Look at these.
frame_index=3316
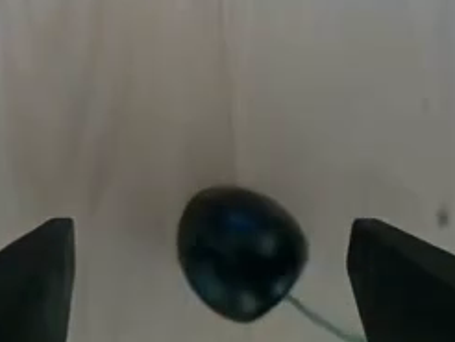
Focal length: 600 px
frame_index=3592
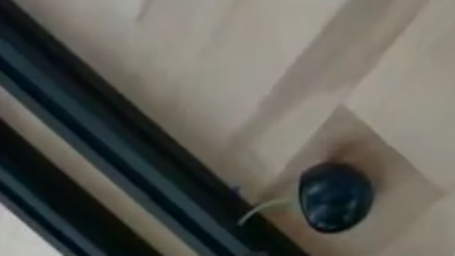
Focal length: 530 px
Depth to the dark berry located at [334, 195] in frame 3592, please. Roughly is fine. about 156 millimeters
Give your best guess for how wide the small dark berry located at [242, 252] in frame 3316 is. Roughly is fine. about 24 millimeters
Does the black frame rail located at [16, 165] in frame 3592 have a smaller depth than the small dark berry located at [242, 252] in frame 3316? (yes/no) no
